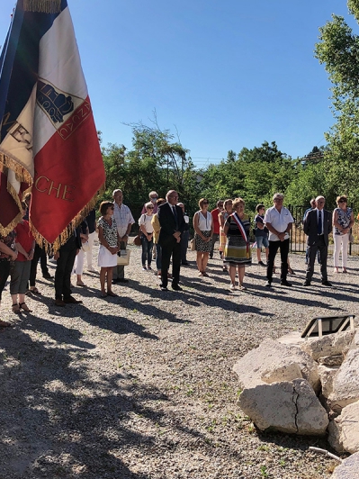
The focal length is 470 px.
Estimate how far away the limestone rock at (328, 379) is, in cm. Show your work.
Endpoints: (334, 366), (324, 398)
Real size ≈ 31.0 cm
Size in pixels = sqrt((334 - 324)^2 + (398 - 366)^2) = 34 px
Distance = focal length * real size / size in pixels = 470 * 31.0 / 34 = 428.5 cm
